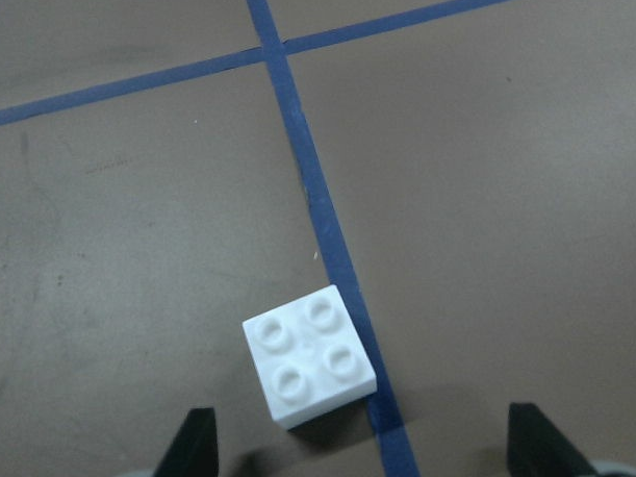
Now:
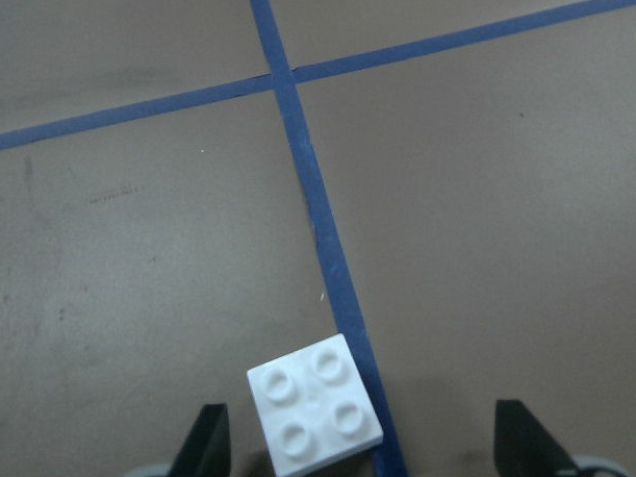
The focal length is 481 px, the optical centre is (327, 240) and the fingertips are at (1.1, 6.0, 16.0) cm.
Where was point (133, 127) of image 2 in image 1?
[127, 101]
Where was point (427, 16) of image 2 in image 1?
out of view
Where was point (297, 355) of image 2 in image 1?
[291, 305]
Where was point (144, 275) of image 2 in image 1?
[140, 240]
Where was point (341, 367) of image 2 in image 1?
[334, 314]
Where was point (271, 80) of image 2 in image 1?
[262, 53]
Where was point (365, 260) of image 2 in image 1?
[357, 221]
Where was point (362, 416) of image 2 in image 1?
[355, 360]
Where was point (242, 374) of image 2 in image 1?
[237, 331]
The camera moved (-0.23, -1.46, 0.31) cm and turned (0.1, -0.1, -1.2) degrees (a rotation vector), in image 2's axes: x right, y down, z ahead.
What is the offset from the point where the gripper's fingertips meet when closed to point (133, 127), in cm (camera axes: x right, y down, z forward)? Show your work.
In image 1: (127, 101)
Lens distortion: small
Corrected for the turn = (127, 101) rotated by (-0.1, 0.1, 1.2) degrees = (131, 98)
Parallax in y = 98 - 127 = -29 px
Pixels from centre = 98 - 240 = -142 px
Depth = (focal length * move down - pixels from centre * move ahead) / parallax = (481 * (-1.46) - (-142) * 0.31) / (-29) = (-702.26 - (-44.02)) / (-29) = -658.24 / (-29) = 22.7 cm
Right of the camera = (x - centre x) * depth / focal length = (133 - 327) * 22.7 / 481 = -9.2 cm
Down from the camera = (y - centre y) * depth / focal length = (127 - 240) * 22.7 / 481 = -5.3 cm
From the fingertips = (right, down, depth) - fingertips = (-9.2, -5.3, 22.7) - (1.1, 6.0, 16.0) = (-10.3, -11.3, 6.7) cm
Between the fingers? no
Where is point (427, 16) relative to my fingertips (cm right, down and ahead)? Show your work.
In image 1: out of view, so can't triangulate
Depth ≈ 24.2 cm
Right of the camera = (x - centre x) * depth / focal length = (427 - 327) * 24.2 / 481 = 5.0 cm
Down from the camera = (y - centre y) * depth / focal length = (16 - 240) * 24.2 / 481 = -11.3 cm
From the fingertips = (right, down, depth) - fingertips = (5.0, -11.3, 24.2) - (1.1, 6.0, 16.0) = (3.9, -17.3, 8.2) cm
Between the fingers? no
